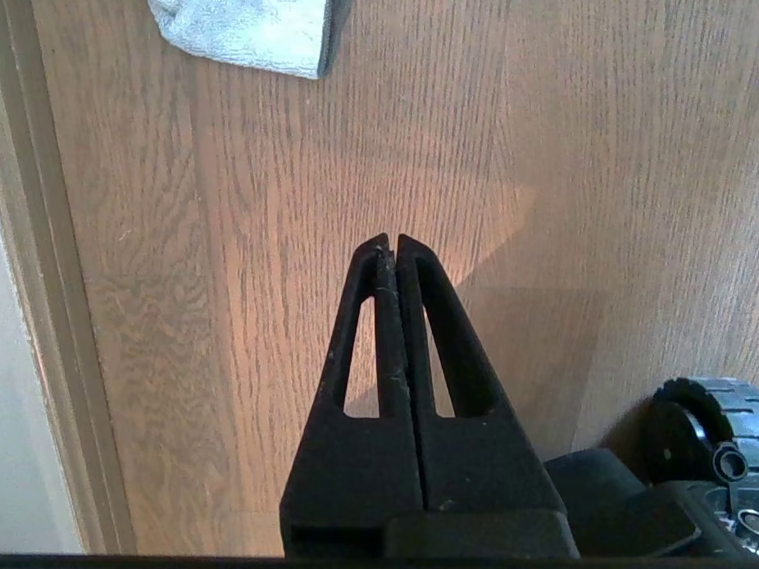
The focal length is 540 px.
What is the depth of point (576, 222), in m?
0.476
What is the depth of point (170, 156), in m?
0.449
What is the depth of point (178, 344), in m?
0.524
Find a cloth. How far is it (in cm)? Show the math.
Position in the image: (250, 22)
Endpoints: (159, 28), (337, 28)
Size in pixels = 337 - 159 = 178 px
Real size ~ 13.2 cm
Distance = focal length * real size / size in pixels = 540 * 13.2 / 178 = 40.0 cm
